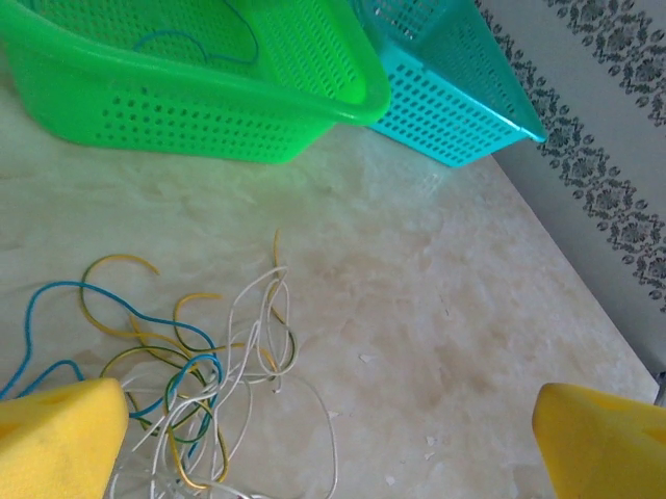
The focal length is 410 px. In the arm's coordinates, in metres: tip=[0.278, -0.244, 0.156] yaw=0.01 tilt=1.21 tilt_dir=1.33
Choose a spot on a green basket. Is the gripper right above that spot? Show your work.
Green basket: at (241, 78)
Where the gripper would land: (160, 488)
Gap right in the picture ≈ -0.030 m, after correcting for the viewing angle (in raw pixels, the point is right of the landing spot)
Gap up in the picture ≈ 0.178 m
Picture right, in the arm's axes = (cos(yaw), sin(yaw)) = (cos(0.01), sin(0.01)) = (1.000, 0.010)
Picture up, in the arm's axes = (-sin(yaw), cos(yaw)) = (-0.010, 1.000)
Move = gap right * picture right + gap up * picture up = -0.030 * (1.000, 0.010) + 0.178 * (-0.010, 1.000) = (-0.032, 0.178) m
Goal = tip + move = (0.278, -0.244) + (-0.032, 0.178) = (0.246, -0.066) m
Distance to move = sqrt((-0.032)^2 + 0.178^2) = 0.181 m
Lined up (within 0.02 m)? 0.181 >= 0.02, so no
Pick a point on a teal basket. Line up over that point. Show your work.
Teal basket: at (461, 106)
Where the gripper would land: (160, 488)
Gap right in the picture ≈ 0.187 m
Gap up in the picture ≈ 0.347 m
Picture right, in the arm's axes = (cos(yaw), sin(yaw)) = (cos(0.01), sin(0.01)) = (1.000, 0.010)
Picture up, in the arm's axes = (-sin(yaw), cos(yaw)) = (-0.010, 1.000)
Move = gap right * picture right + gap up * picture up = 0.187 * (1.000, 0.010) + 0.347 * (-0.010, 1.000) = (0.184, 0.349) m
Goal = tip + move = (0.278, -0.244) + (0.184, 0.349) = (0.462, 0.105) m
Distance to move = sqrt(0.184^2 + 0.349^2) = 0.395 m
Already lined up (within 0.02 m)? 0.395 >= 0.02, so no
